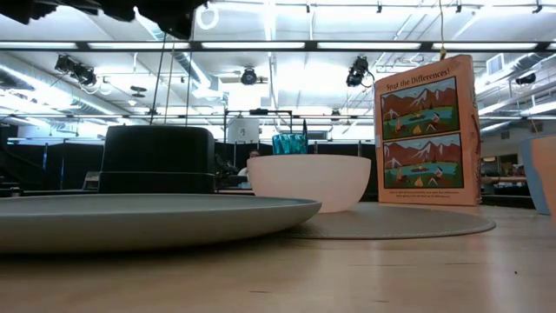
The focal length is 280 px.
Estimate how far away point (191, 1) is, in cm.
23.4
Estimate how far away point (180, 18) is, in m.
0.319
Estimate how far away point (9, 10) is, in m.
0.261
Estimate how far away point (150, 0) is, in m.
0.254
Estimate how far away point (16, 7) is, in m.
0.266
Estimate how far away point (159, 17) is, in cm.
25.3
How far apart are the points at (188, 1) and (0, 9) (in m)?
0.176
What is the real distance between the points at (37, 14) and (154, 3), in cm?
16.4
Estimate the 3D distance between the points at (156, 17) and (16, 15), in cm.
14.0
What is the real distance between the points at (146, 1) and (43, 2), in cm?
9.6
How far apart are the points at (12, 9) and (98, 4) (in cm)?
9.9
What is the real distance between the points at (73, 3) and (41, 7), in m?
0.097
